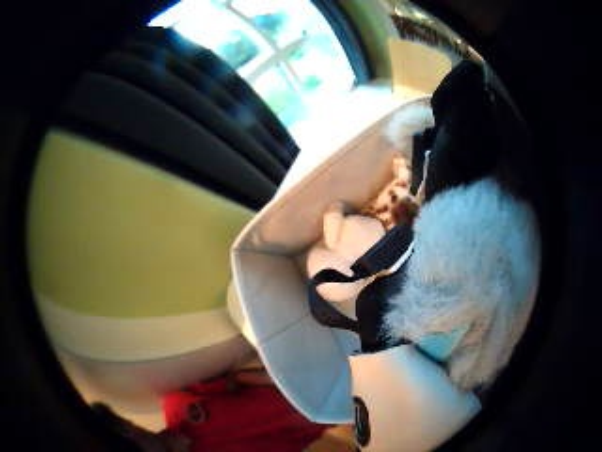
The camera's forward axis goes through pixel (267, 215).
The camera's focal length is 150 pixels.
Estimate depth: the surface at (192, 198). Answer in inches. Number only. 11.6
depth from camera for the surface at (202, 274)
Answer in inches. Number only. 14.0
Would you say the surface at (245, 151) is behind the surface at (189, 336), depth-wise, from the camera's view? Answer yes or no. Yes
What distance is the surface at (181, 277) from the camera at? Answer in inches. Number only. 12.4
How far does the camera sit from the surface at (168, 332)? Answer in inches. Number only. 9.7
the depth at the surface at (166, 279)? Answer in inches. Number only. 11.2
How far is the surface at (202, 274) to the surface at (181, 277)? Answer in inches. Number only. 2.3
